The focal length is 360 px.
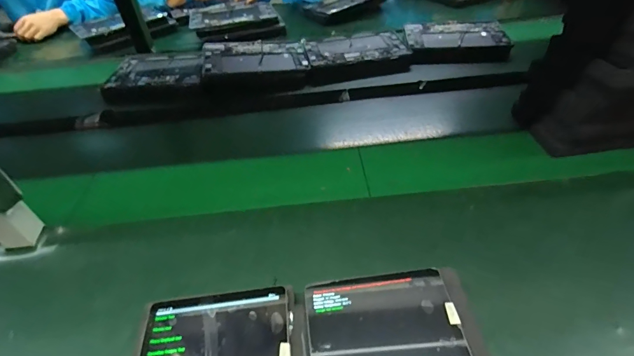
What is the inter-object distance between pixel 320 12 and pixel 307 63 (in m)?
0.341

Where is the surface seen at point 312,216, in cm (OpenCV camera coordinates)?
(-0.6, 6.0, 55.8)

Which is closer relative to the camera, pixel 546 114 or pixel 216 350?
pixel 216 350

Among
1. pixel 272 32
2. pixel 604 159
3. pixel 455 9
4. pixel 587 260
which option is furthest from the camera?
pixel 455 9

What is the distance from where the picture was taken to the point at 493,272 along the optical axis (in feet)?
1.507

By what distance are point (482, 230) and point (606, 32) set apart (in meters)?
0.329

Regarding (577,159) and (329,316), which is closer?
(329,316)

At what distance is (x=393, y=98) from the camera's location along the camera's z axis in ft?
2.646

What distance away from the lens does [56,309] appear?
1.566 ft

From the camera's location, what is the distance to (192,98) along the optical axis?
0.871 m

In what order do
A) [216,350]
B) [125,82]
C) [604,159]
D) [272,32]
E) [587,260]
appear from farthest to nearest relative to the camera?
[272,32] → [125,82] → [604,159] → [587,260] → [216,350]

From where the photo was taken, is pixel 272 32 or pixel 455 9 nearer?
pixel 272 32

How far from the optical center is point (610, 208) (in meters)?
0.532

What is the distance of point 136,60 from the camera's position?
969 mm

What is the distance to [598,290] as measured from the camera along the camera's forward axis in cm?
45.3

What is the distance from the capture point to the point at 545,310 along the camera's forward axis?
42.6 centimetres

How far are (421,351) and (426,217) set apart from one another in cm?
20.7

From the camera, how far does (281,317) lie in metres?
0.413

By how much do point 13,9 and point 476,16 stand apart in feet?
5.512

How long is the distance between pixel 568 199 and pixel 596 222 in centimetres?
4.6

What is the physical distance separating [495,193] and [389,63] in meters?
0.458

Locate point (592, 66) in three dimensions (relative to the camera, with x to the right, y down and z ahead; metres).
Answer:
(0.405, -0.164, 0.527)

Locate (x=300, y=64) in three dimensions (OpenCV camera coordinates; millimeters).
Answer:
(-40, -279, 883)
